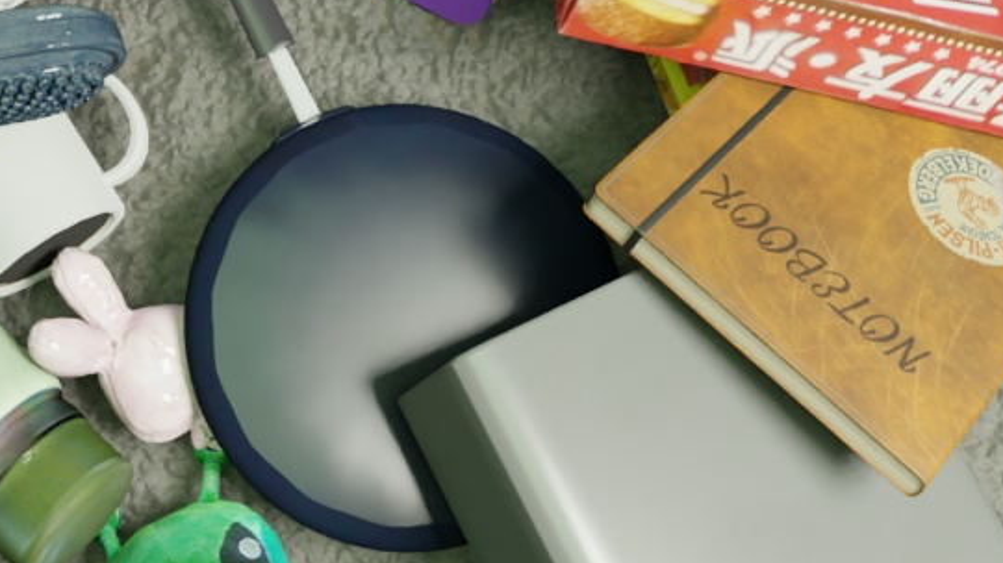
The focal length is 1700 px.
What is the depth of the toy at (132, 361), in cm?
75.8
